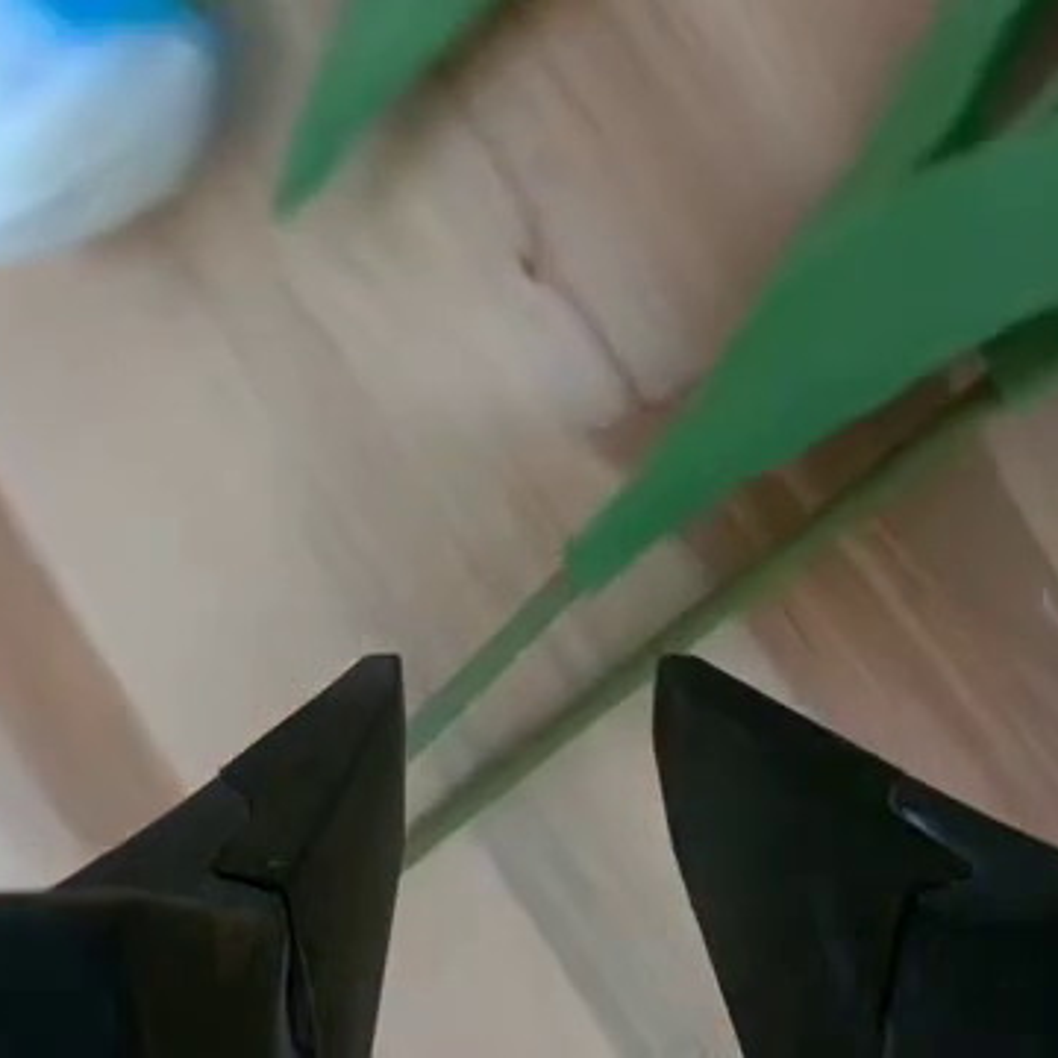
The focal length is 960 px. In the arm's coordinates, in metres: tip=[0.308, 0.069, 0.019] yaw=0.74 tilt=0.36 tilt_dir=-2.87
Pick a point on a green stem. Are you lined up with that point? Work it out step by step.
Green stem: at (794, 551)
Going straight down, the gripper lands at: (578, 636)
Offset right in the image ≈ 0.028 m
Offset up in the image ≈ 0.015 m
Image right, in the arm's axes = (cos(yaw), sin(yaw)) = (cos(0.74), sin(0.74)) = (0.738, 0.674)
Image up, in the arm's axes = (-sin(yaw), cos(yaw)) = (-0.674, 0.738)
Move = offset right · image right + offset up · image up = 0.028 · (0.738, 0.674) + 0.015 · (-0.674, 0.738) = (0.011, 0.030) m
New position = tip + move = (0.308, 0.069) + (0.011, 0.030) = (0.319, 0.099) m
Distance to move = √(0.011² + 0.030²) = 0.032 m
Lined up (within 0.02 m)? 0.032 ≥ 0.02, so no
